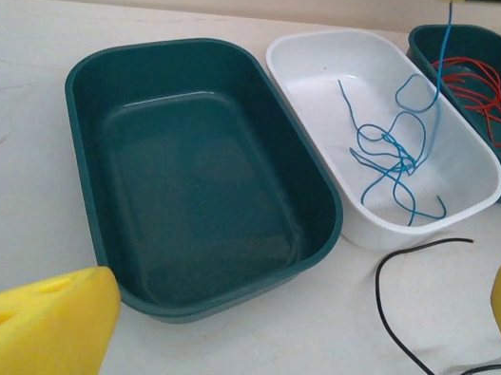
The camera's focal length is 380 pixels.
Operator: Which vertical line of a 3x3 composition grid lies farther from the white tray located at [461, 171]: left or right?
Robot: left
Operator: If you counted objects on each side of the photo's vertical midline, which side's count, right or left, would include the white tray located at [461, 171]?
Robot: right
